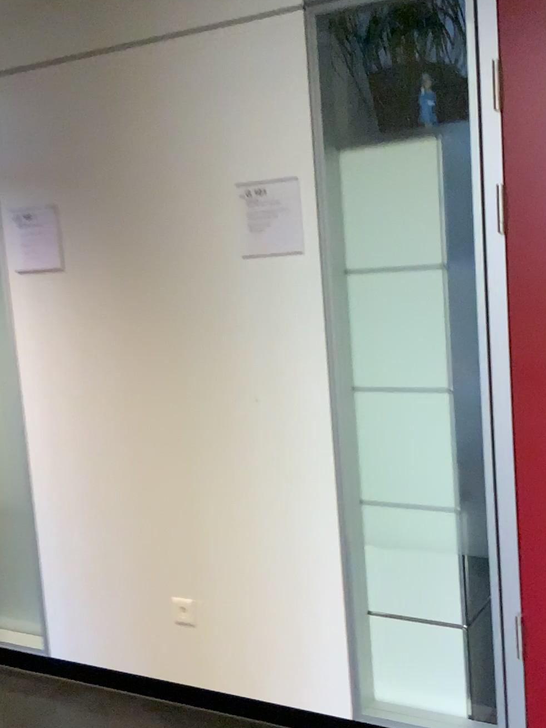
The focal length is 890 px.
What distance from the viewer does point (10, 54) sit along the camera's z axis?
2995 millimetres

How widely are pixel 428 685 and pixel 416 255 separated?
50.5 inches

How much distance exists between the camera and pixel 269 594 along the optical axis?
2.78 meters

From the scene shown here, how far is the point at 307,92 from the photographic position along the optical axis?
2.46m

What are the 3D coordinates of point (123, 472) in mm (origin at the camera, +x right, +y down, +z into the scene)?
(-501, 366, 3017)

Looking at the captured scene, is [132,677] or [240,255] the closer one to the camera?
[240,255]

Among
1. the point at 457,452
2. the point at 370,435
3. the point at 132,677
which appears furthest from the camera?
the point at 132,677

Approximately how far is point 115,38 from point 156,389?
1.10 metres

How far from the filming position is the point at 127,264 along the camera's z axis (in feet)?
9.44

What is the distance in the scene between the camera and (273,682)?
282 cm

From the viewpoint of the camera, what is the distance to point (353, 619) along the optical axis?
8.85 ft

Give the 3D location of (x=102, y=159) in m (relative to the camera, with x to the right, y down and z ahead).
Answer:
(-0.54, -0.65, 2.87)

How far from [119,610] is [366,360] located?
4.22 ft

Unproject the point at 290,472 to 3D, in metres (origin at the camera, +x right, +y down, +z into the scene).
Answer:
(0.05, 0.33, 2.67)

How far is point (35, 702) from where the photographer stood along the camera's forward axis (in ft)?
10.2

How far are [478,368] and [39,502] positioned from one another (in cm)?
169

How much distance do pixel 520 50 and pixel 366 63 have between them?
0.64m

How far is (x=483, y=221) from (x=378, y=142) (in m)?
0.50

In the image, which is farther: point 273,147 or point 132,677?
point 132,677

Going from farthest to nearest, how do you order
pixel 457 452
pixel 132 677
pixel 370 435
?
pixel 132 677 > pixel 370 435 > pixel 457 452

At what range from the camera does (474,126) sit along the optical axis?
2260 millimetres

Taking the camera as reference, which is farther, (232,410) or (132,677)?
(132,677)

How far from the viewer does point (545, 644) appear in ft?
7.66
